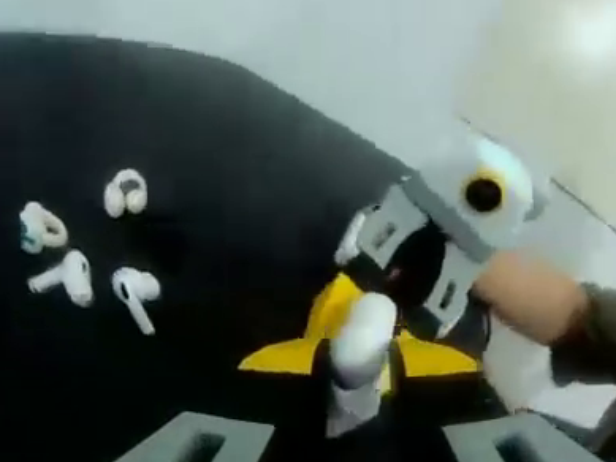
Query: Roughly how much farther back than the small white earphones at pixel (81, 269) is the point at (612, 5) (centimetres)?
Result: 22.5
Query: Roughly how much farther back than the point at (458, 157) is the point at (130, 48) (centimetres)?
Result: 28.8
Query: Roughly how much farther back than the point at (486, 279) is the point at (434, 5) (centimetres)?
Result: 25.2
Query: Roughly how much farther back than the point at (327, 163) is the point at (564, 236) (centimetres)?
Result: 13.5
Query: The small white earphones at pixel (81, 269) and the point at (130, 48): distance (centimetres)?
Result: 52.6
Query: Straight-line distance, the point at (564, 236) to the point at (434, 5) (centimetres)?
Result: 57.3
